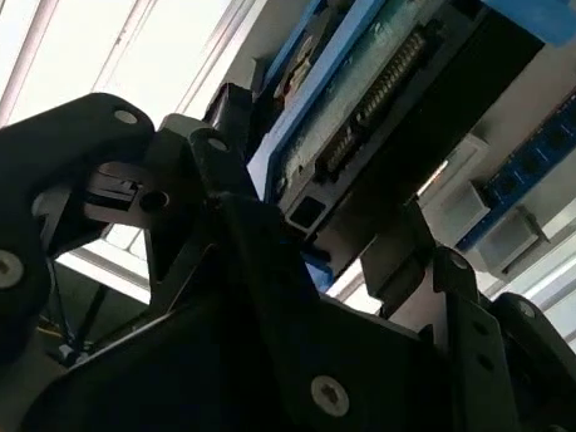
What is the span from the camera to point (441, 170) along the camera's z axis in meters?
0.265

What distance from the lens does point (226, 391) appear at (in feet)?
0.224

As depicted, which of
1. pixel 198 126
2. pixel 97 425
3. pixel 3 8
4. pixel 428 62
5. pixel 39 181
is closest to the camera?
pixel 97 425

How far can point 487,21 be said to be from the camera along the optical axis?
9.1 cm

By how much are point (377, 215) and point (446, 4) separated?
0.047 m

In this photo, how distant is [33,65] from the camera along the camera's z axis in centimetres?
25.5

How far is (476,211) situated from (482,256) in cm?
4.6

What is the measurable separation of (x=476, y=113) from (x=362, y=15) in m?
0.044

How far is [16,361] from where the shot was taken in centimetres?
6.3

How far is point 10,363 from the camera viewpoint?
0.062 metres

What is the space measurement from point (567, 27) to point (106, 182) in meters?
0.088

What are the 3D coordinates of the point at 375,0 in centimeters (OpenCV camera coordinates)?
(2.2, -5.4, 12.2)

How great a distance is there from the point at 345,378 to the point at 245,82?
0.650 feet

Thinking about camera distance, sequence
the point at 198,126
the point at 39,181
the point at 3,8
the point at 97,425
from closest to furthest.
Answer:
1. the point at 97,425
2. the point at 39,181
3. the point at 198,126
4. the point at 3,8

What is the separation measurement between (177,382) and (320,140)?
69 millimetres

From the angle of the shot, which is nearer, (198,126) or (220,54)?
(198,126)

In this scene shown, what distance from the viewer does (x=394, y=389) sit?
0.271 ft

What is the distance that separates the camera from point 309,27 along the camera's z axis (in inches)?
7.57

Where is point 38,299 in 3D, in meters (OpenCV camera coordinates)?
(-0.031, 0.010, 0.062)

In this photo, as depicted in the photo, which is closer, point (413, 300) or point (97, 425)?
point (97, 425)

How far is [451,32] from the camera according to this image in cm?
9.3

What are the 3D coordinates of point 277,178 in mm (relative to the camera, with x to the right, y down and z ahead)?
(-3, -10, 133)

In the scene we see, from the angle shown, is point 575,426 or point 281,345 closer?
point 281,345
